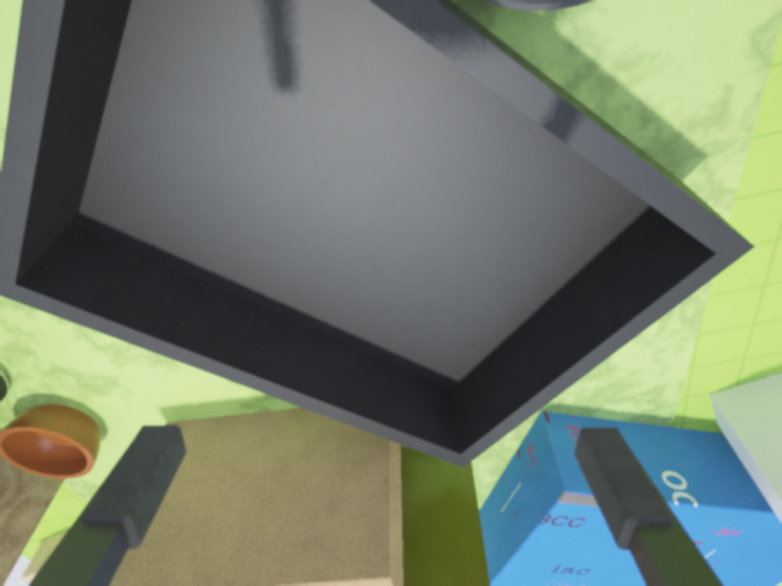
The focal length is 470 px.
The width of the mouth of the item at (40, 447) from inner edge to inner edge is 1.8 in.
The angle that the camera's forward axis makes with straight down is 38 deg.
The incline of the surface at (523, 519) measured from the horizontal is 90 deg.
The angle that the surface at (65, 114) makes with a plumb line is 0 deg.
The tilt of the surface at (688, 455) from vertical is 0 deg.
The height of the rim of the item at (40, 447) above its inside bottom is 0.7 in.
